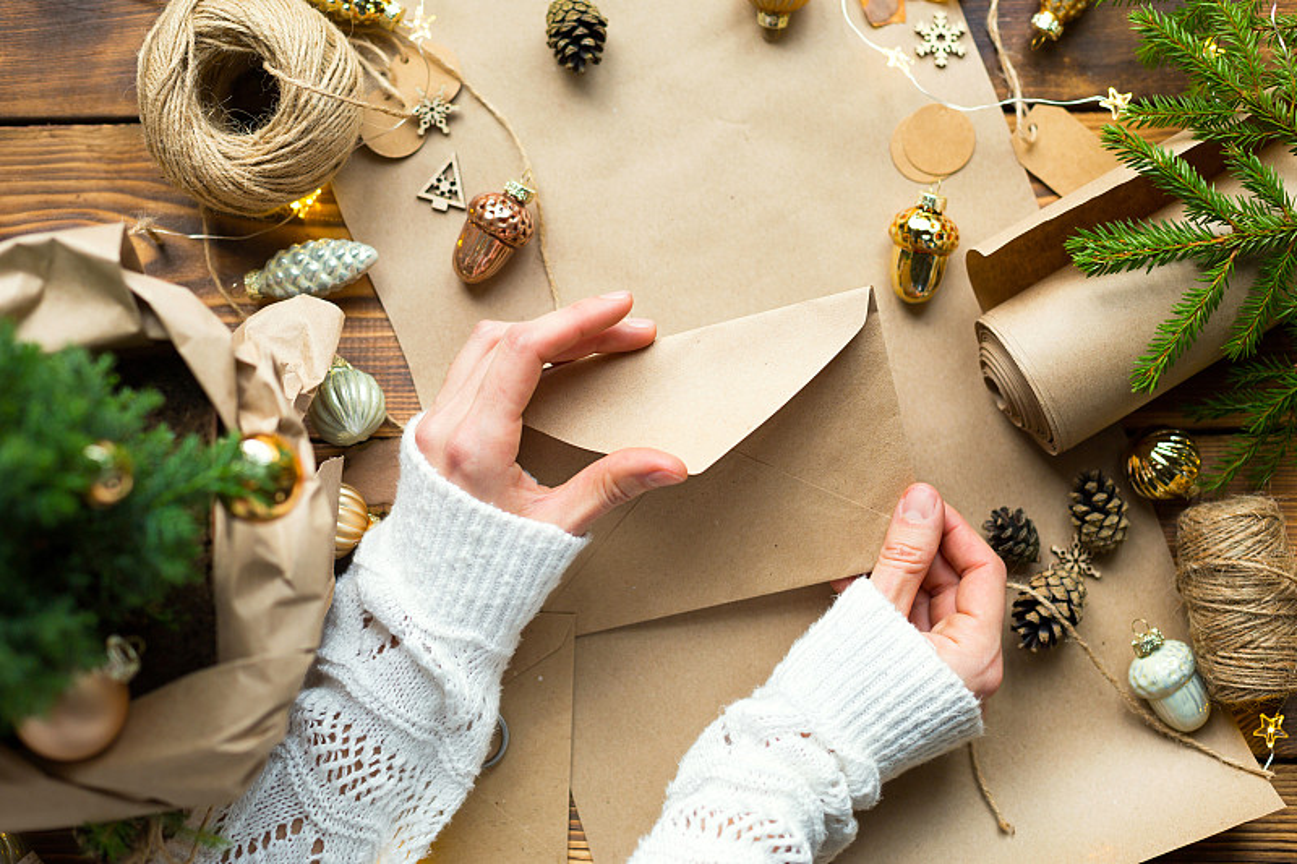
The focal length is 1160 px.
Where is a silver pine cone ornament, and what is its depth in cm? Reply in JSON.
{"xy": [310, 269], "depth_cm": 60.0}
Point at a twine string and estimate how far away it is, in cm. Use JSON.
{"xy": [1130, 696], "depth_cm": 61.1}
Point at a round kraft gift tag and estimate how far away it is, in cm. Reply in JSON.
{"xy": [410, 91], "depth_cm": 63.4}
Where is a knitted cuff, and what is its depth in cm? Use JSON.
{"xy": [462, 556], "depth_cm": 53.9}
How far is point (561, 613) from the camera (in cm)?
61.2
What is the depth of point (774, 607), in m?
0.617
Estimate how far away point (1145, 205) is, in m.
0.593
